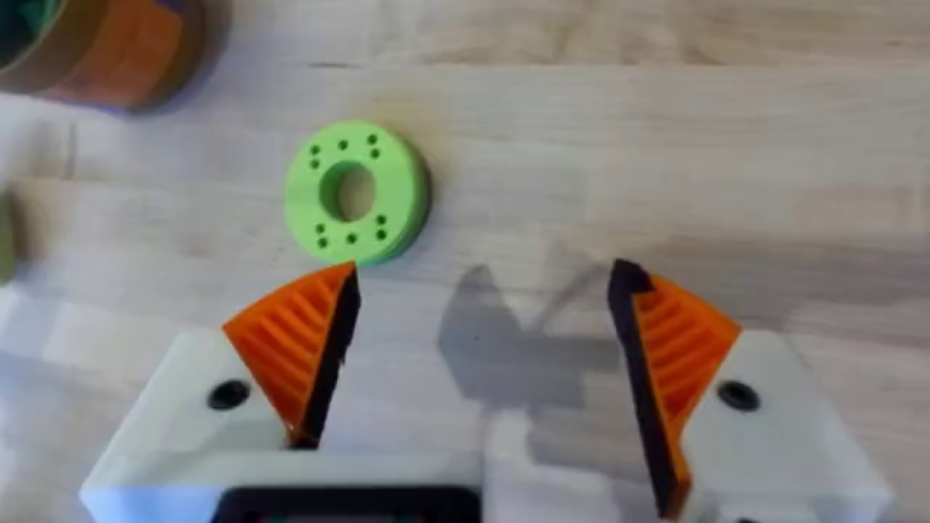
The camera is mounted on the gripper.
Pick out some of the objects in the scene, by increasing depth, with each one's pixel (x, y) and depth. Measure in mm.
- green plastic ring: [398, 212]; 305 mm
- orange jar: [111, 54]; 311 mm
- yellow-green object: [7, 252]; 392 mm

